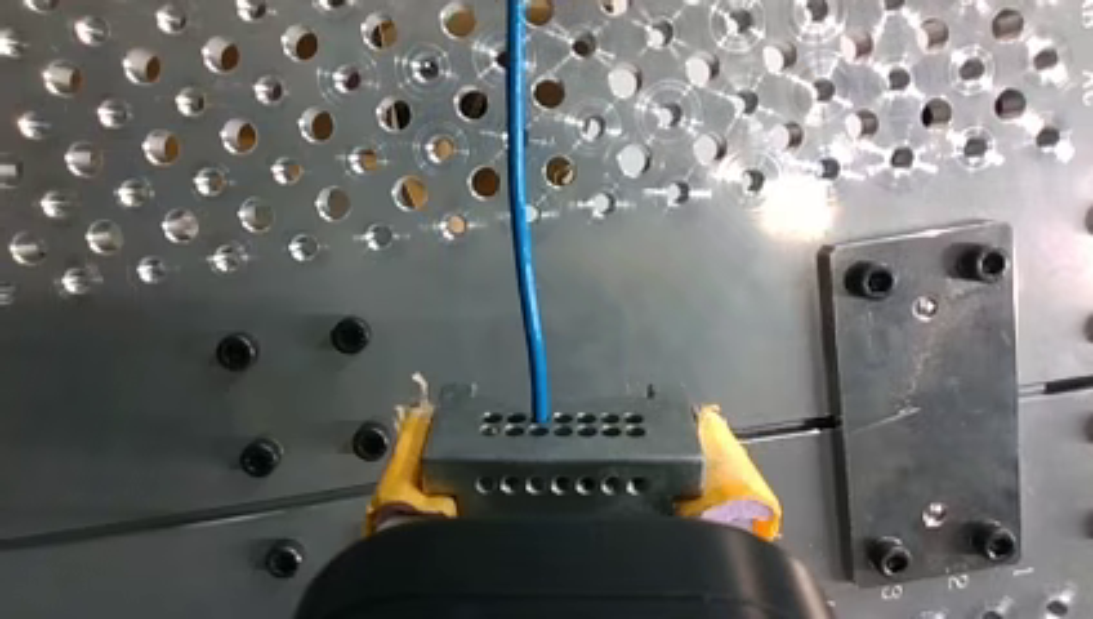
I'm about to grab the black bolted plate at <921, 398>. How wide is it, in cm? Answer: roughly 5.1 cm
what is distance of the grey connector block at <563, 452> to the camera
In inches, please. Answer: roughly 4.3 in
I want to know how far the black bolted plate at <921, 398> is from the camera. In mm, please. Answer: roughly 217 mm
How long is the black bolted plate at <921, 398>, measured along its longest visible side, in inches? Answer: roughly 4.0 in
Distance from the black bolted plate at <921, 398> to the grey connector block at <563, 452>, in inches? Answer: roughly 5.8 in
